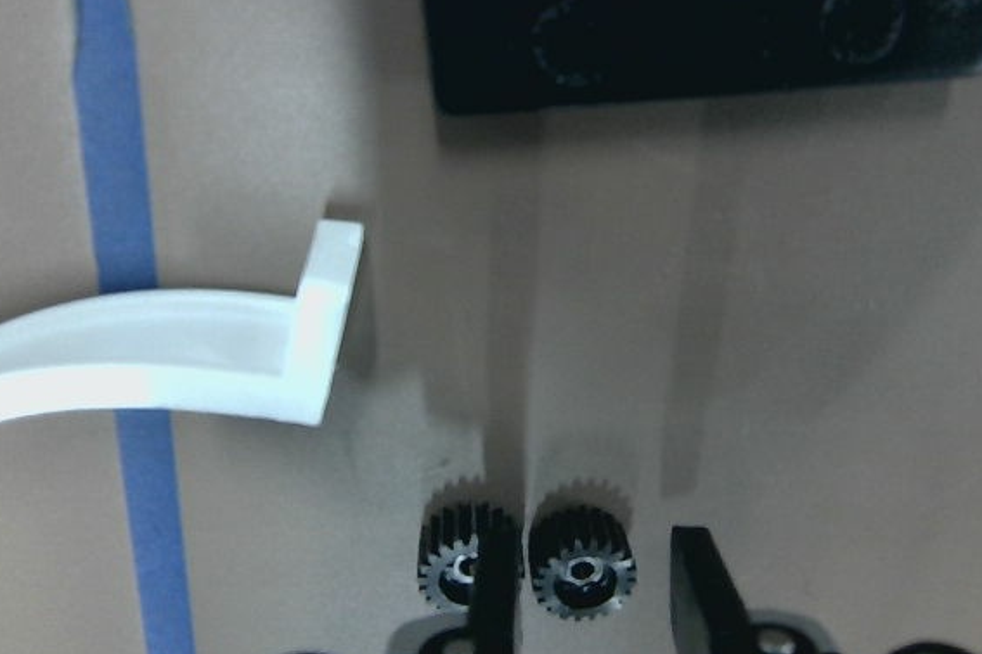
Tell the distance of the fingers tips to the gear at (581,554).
0.2 inches from the fingertips.
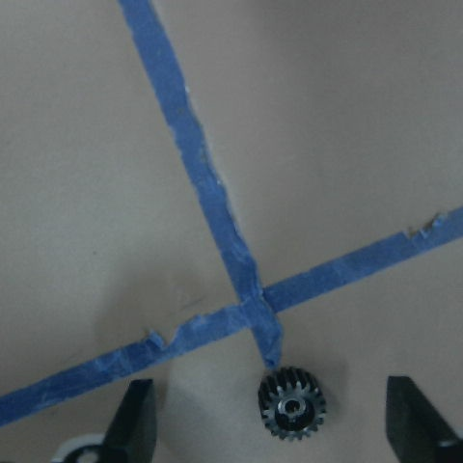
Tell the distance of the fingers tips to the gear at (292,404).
0.5 inches from the fingertips.
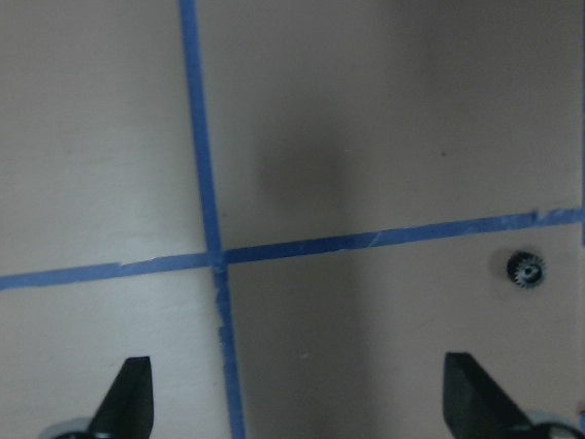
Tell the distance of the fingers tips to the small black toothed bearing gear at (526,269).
8.8 inches from the fingertips.
